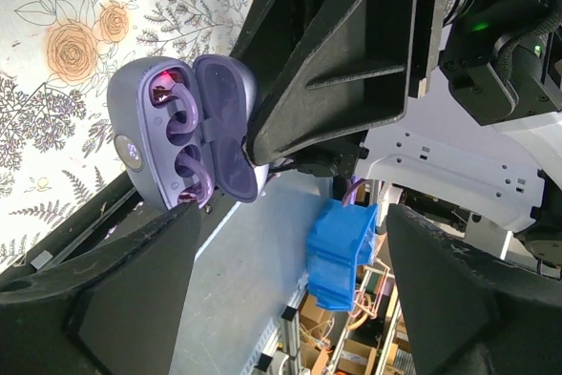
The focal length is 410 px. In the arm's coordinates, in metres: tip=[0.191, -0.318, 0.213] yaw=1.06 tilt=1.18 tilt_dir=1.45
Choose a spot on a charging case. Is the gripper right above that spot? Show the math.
Charging case: at (219, 82)
Going straight down, the gripper lands at: (201, 185)
Gap right in the image ≈ 0.008 m
Gap up in the image ≈ 0.040 m
Image right, in the arm's axes = (cos(yaw), sin(yaw)) = (cos(1.06), sin(1.06)) = (0.489, 0.872)
Image up, in the arm's axes = (-sin(yaw), cos(yaw)) = (-0.872, 0.489)
Move = gap right * image right + gap up * image up = 0.008 * (0.489, 0.872) + 0.040 * (-0.872, 0.489) = (-0.031, 0.027) m
Goal = tip + move = (0.191, -0.318) + (-0.031, 0.027) = (0.160, -0.291) m
Length of the move = sqrt((-0.031)^2 + 0.027^2) = 0.041 m
Lined up (within 0.02 m)? 0.041 >= 0.02, so no
